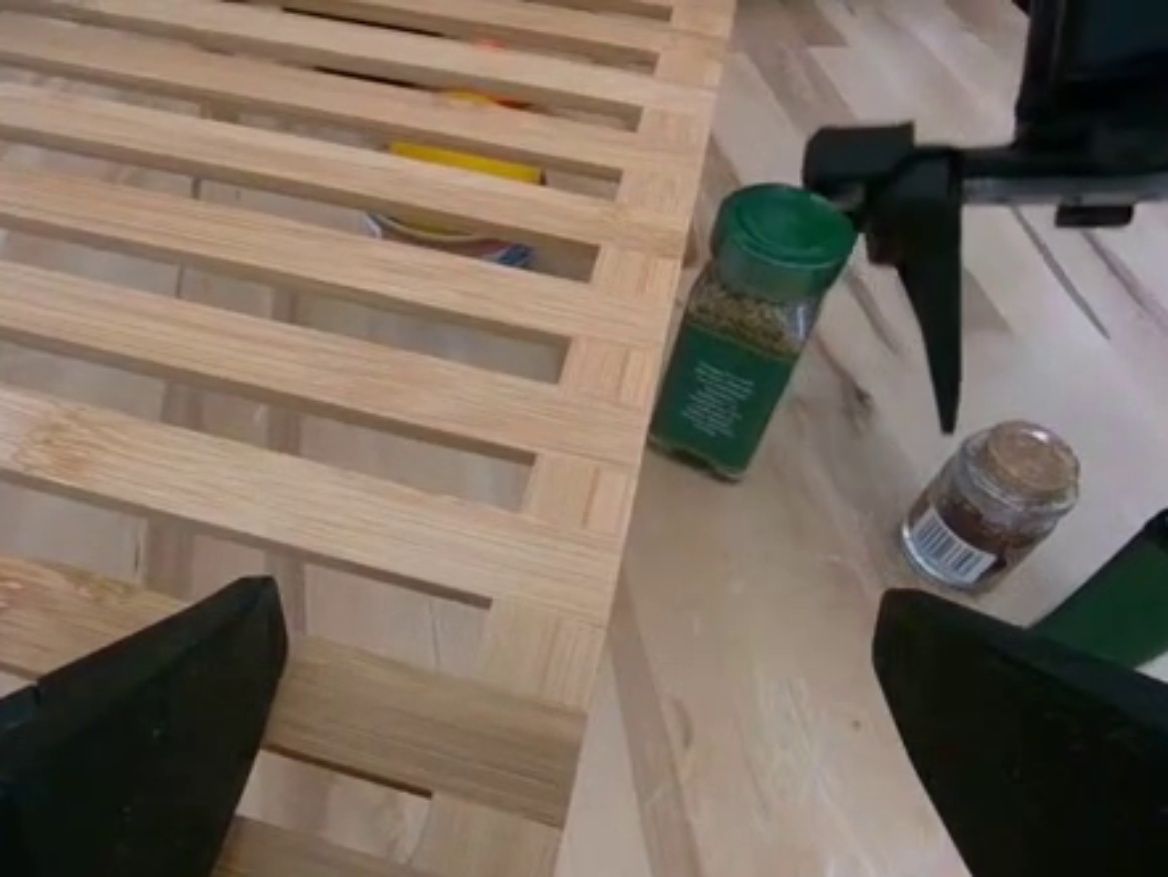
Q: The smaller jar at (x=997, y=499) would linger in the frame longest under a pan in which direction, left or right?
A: Right.
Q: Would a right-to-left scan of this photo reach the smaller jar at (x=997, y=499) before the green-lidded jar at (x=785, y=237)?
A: Yes.
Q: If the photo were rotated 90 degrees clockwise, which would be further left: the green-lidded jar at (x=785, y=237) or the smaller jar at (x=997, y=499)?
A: The smaller jar.
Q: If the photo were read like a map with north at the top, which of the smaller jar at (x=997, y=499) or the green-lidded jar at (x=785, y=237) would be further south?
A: The smaller jar.
